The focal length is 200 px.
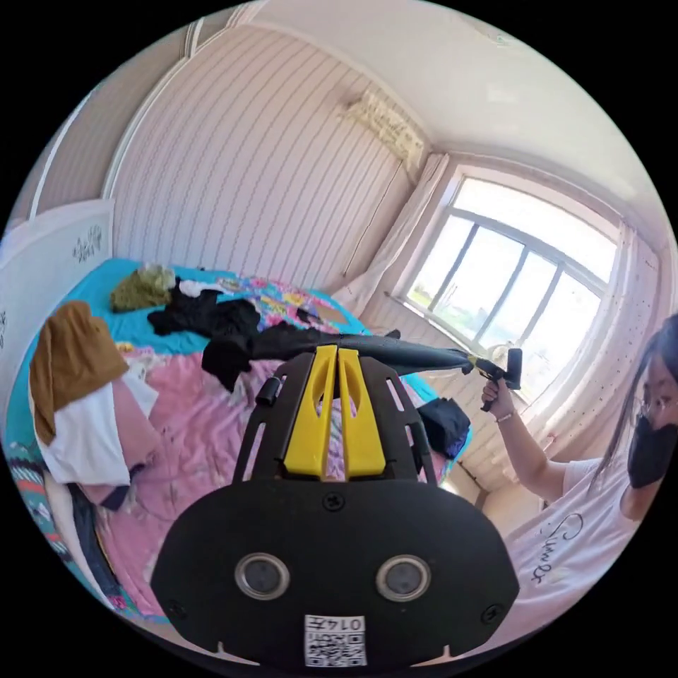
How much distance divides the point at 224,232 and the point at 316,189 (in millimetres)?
1005

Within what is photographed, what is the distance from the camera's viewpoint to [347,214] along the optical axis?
2034 mm

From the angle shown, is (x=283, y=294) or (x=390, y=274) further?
(x=390, y=274)

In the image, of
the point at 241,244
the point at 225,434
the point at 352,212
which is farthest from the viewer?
the point at 352,212

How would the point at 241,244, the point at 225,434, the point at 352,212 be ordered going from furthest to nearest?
the point at 352,212 > the point at 241,244 > the point at 225,434

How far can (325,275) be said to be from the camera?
244.6 cm

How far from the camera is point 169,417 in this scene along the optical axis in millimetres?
463

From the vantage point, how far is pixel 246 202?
4.580 ft

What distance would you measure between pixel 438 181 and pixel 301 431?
321.9 cm

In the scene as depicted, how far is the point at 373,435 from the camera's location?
70mm

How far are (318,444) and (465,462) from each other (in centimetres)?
256.2

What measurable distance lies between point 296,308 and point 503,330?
2195 millimetres

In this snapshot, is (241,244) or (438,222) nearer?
(241,244)

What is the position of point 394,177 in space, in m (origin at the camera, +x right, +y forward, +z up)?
(0.671, 1.943, 2.136)

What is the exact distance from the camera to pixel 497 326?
180.7cm

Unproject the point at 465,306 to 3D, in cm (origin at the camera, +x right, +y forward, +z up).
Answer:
(146.9, 207.9, 47.0)

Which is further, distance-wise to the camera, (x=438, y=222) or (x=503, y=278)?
(x=438, y=222)

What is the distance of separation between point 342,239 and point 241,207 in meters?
1.23

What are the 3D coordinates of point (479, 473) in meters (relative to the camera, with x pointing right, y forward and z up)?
(1.548, 1.636, -1.439)

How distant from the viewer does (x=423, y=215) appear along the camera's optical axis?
7.151 feet

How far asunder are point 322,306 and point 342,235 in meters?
0.94

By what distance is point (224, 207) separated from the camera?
131.6 centimetres

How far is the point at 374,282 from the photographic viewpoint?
8.338 ft
